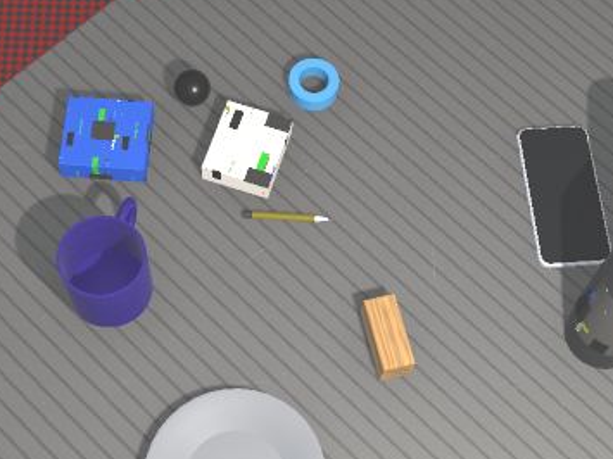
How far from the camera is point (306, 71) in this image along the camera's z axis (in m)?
1.322

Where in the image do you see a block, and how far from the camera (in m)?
(387, 337), 1.181 m

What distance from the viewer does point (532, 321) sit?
1231 mm

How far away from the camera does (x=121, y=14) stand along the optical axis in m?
1.354

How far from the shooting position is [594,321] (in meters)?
1.138

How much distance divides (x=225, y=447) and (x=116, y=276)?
0.670 feet

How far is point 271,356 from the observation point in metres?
1.204

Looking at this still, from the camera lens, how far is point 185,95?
4.206 feet

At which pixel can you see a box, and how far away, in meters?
(106, 138), 1.258 meters

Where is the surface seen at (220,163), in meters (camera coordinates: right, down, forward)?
(-0.087, -0.067, 1.255)

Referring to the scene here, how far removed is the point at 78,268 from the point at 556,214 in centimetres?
48.9

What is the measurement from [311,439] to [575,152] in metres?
0.421

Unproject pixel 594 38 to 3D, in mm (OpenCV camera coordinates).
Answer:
(321, -212, 1370)

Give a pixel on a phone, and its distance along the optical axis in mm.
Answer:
(563, 197), 1279 mm

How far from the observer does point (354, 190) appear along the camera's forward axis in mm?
1281

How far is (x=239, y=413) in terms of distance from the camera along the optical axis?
1.168m
